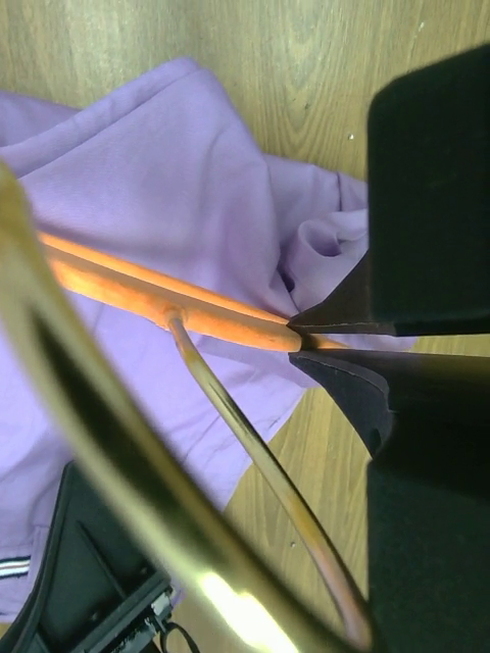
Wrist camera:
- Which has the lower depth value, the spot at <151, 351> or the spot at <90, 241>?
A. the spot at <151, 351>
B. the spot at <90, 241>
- B
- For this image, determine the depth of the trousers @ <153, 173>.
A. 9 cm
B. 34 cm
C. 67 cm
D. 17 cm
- D
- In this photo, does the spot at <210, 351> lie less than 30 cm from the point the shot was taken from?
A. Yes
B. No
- A
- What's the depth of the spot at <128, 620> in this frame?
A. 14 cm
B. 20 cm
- B
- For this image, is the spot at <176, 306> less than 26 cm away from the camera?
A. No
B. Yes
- B
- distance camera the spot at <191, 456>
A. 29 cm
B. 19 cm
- A
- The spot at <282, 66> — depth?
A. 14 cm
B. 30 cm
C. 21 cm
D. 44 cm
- C
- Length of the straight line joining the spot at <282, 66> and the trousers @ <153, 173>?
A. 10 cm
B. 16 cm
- A
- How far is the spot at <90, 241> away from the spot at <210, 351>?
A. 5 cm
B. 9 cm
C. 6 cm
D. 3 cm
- B
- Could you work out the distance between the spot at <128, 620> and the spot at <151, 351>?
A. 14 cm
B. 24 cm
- A
